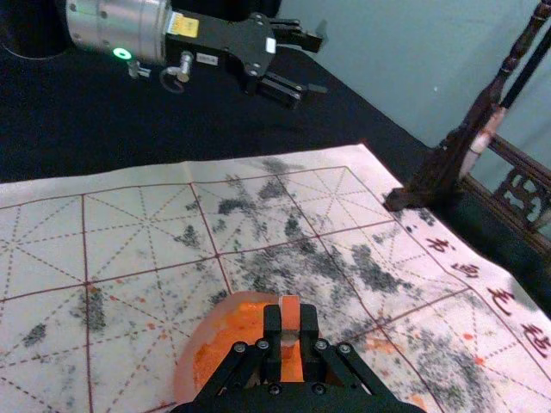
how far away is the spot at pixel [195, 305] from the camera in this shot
246 millimetres
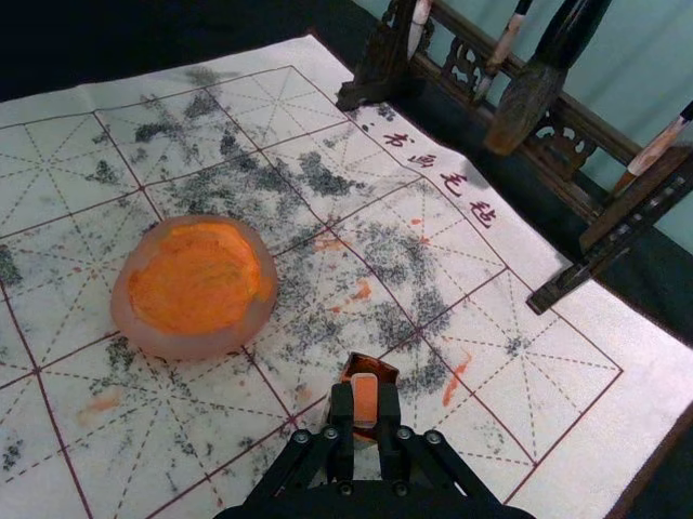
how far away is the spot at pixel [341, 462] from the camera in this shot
132 millimetres
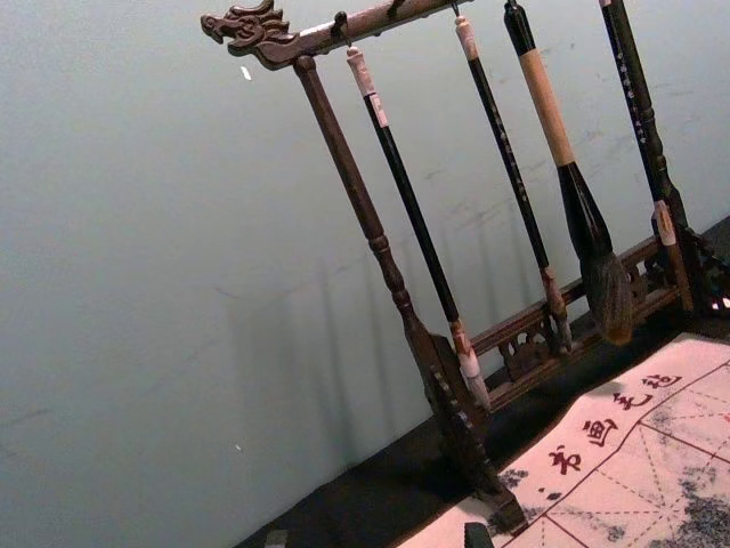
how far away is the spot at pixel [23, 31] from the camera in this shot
296 millimetres
